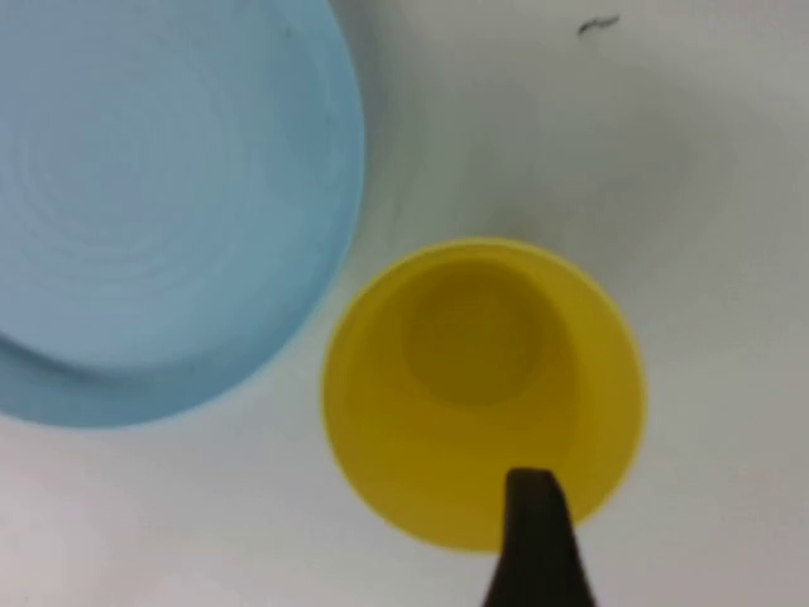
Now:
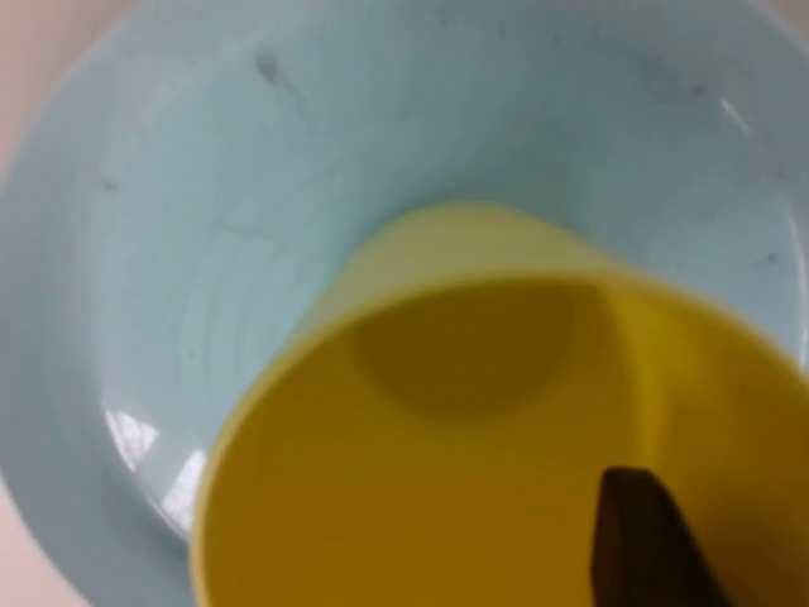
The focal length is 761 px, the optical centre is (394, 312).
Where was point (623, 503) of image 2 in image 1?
on the gripper
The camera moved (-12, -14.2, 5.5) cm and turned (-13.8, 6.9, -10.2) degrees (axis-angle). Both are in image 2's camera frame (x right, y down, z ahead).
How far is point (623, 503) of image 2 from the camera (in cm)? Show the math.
In image 1: it moves with the camera, so can't triangulate
Estimated depth ≈ 10.1 cm
